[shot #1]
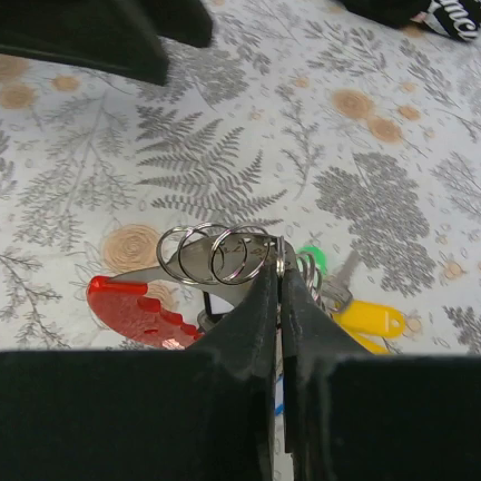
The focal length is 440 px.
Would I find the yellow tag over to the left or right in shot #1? right
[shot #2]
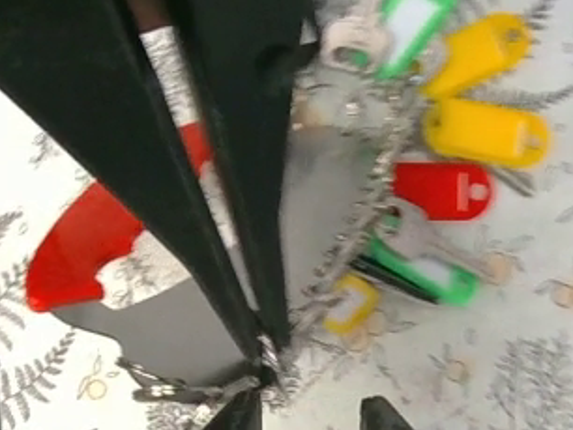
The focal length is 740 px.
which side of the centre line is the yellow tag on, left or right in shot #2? right
